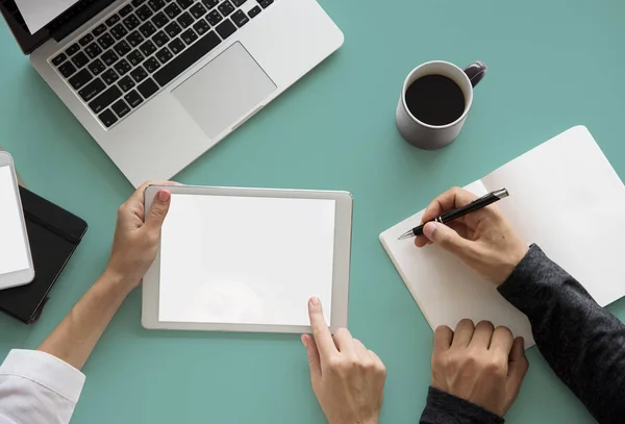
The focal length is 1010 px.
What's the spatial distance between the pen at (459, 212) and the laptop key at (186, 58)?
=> 0.366 meters
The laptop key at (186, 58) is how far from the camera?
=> 1.195 meters
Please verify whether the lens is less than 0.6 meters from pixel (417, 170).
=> No
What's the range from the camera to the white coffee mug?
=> 1.144 meters
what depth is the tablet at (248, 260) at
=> 1.179 meters
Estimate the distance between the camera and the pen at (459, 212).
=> 1.142 meters
